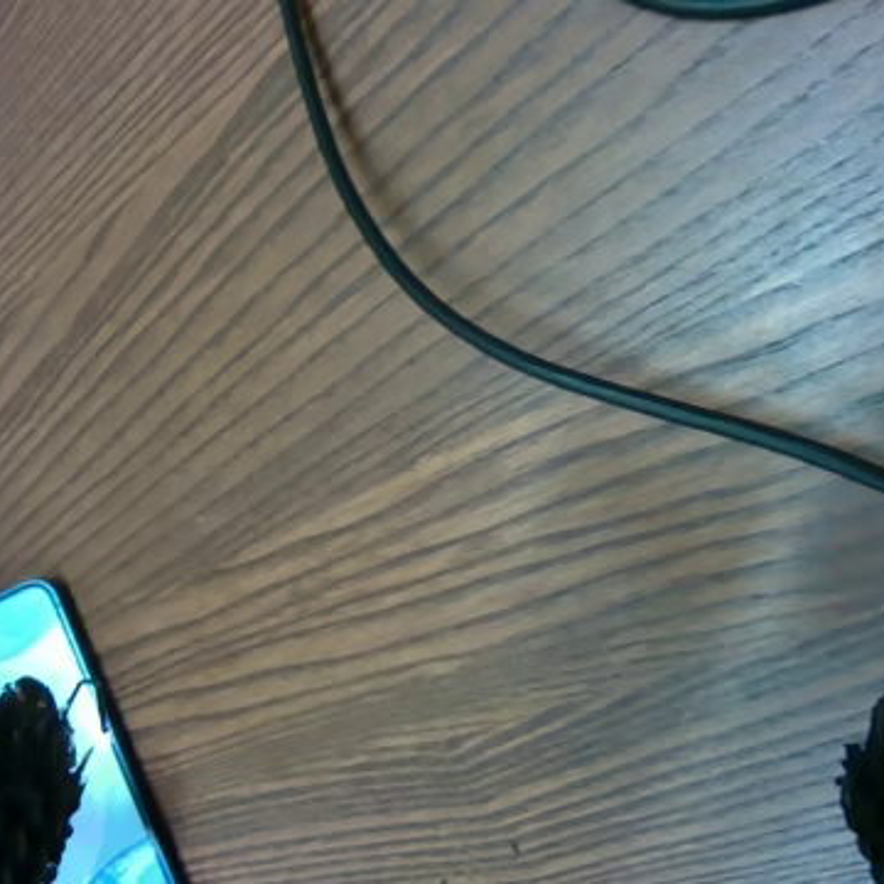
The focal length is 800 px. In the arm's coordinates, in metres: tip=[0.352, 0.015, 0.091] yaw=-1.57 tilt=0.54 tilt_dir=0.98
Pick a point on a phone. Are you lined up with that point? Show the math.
Phone: at (15, 637)
Where the gripper would land: (680, 535)
Offset right in the picture ≈ -0.247 m
Offset up in the picture ≈ -0.070 m
Picture right, in the arm's axes = (cos(yaw), sin(yaw)) = (cos(-1.57), sin(-1.57)) = (0.001, -1.000)
Picture up, in the arm's axes = (-sin(yaw), cos(yaw)) = (1.000, 0.001)
Move = offset right × picture right + offset up × picture up = -0.247 × (0.001, -1.000) + (-0.070) × (1.000, 0.001) = (-0.070, 0.247) m
New position = tip + move = (0.352, 0.015) + (-0.070, 0.247) = (0.282, 0.262) m
Length of the move = √((-0.070)² + 0.247²) = 0.257 m
Lined up (within 0.02 m)? 0.257 ≥ 0.02, so no
